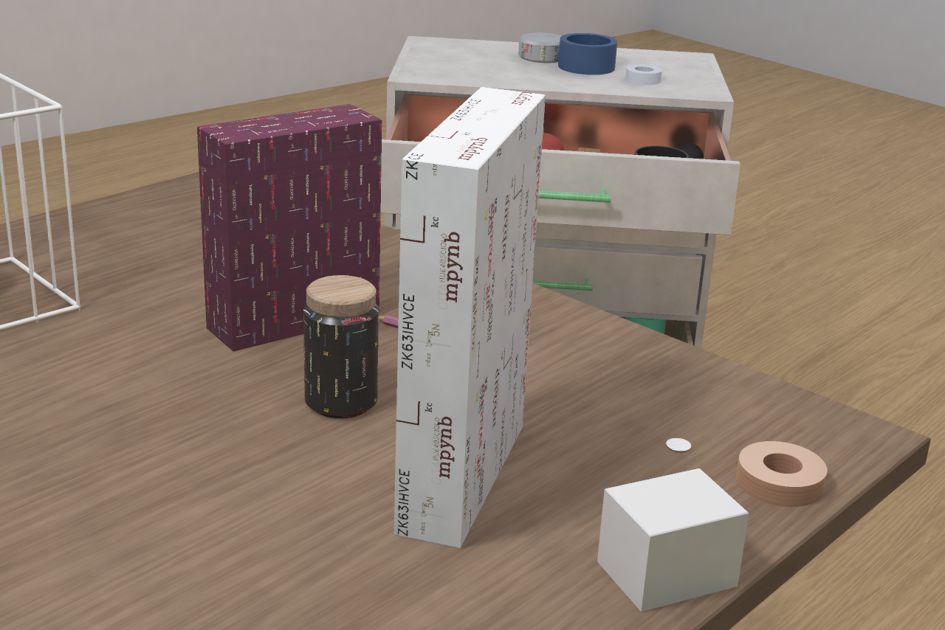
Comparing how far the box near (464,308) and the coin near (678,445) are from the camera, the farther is the coin.
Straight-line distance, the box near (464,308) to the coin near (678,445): 32 cm.
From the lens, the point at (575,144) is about 222 cm away.
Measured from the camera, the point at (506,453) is 110 cm away.
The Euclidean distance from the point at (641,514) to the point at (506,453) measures 20 cm.
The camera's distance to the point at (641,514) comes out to 92 cm.
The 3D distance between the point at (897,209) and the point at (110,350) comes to 280 cm.
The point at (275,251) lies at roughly 125 cm from the camera.
